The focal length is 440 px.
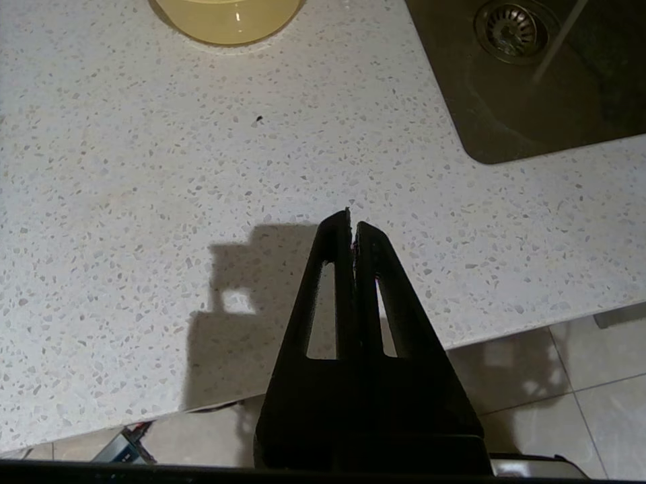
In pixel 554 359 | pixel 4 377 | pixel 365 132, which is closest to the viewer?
pixel 4 377

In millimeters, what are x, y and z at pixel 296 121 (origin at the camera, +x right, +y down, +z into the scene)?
(-17, -78, 283)

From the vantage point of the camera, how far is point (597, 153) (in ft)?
0.93

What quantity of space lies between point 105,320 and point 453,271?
0.648ft

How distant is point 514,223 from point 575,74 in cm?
12.4

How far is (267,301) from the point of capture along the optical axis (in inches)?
9.61

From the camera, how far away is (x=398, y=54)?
30.4 cm

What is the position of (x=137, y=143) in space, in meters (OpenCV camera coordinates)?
(-0.117, -0.062, 0.273)

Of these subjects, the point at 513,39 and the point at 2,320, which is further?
the point at 513,39

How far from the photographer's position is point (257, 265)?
0.822ft

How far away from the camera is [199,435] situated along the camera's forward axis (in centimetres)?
88.9

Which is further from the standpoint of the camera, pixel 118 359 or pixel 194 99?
pixel 194 99

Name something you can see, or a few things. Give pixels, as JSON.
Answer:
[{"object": "yellow bowl", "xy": [227, 17]}]

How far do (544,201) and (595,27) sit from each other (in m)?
0.15

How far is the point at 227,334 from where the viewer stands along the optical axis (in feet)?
0.78

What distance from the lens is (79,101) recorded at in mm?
282

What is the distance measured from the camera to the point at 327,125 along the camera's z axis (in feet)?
0.93

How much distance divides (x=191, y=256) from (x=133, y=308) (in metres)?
0.04
